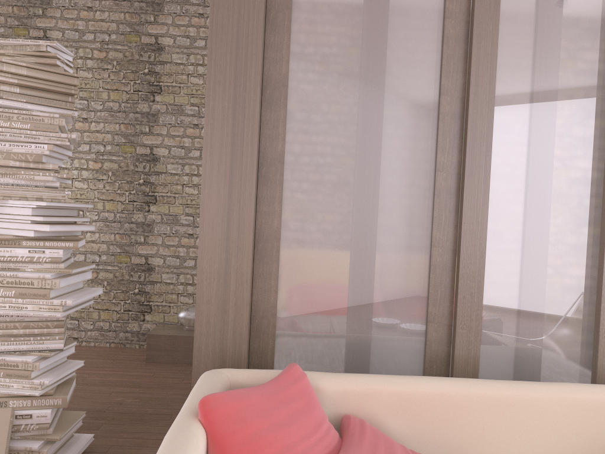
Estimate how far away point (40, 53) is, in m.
2.607
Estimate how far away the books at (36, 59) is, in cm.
262.7
